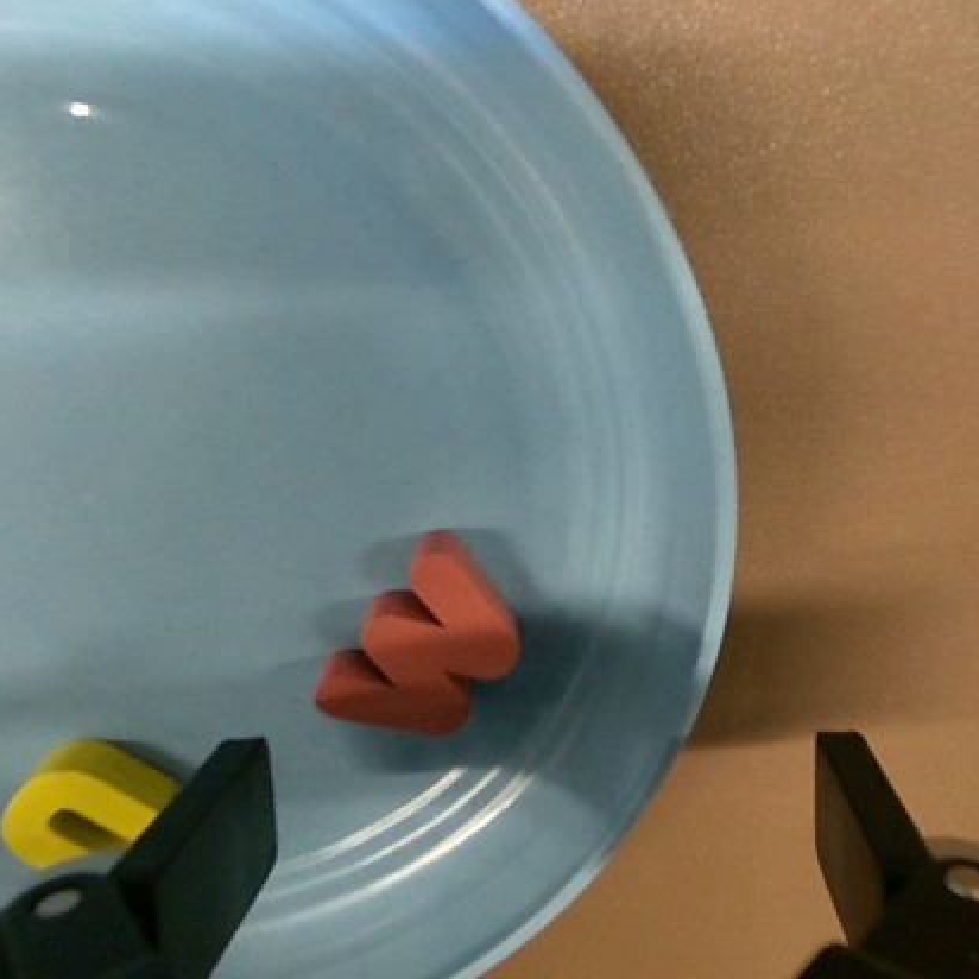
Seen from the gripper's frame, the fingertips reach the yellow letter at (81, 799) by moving 7.7 cm left, 0.4 cm down and 1.1 cm back.
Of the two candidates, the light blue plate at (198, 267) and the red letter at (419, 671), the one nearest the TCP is the red letter.
